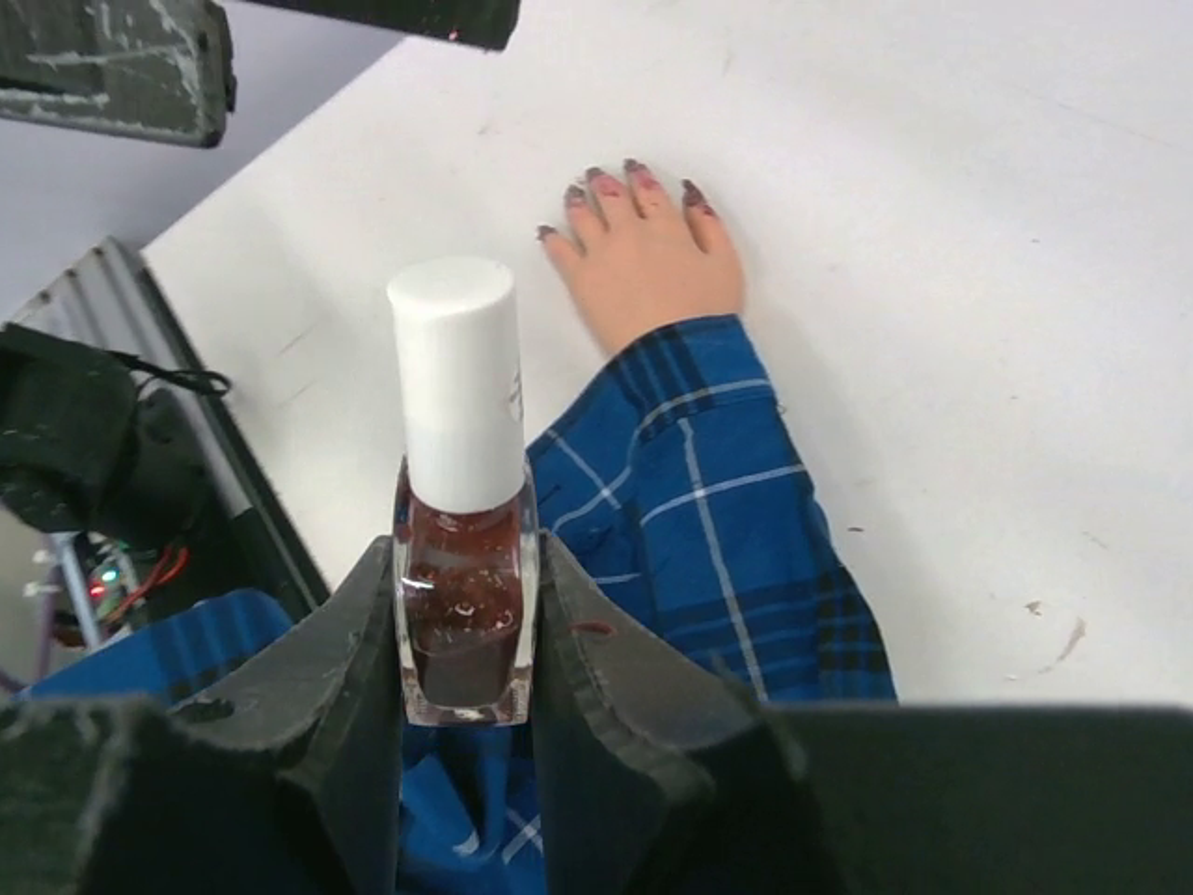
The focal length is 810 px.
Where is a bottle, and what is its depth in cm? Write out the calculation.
Pixel: (463, 495)
Edge pixels: (397, 492), (532, 490)
Apparent size = sqrt((532 - 397)^2 + (492 - 490)^2) = 135 px
Physical size ≈ 1.9 cm
Depth = focal length * physical size / apparent size = 810 * 1.9 / 135 = 11.4 cm
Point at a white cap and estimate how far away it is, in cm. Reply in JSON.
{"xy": [452, 293], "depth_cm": 9.2}
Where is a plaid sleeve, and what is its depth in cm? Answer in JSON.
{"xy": [677, 504], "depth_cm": 32.6}
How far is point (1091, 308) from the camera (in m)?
0.350
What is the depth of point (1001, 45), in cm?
43.7
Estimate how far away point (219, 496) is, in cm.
48.6
